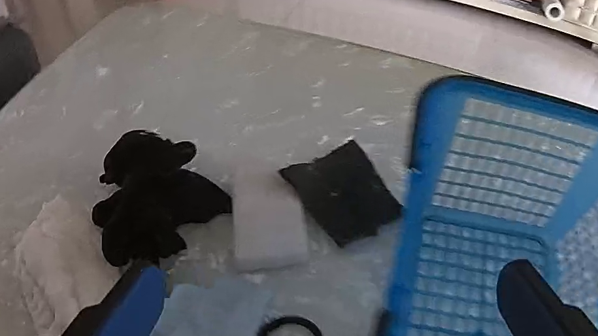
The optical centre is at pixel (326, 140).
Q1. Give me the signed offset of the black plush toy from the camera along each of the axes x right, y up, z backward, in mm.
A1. (-113, -29, -231)

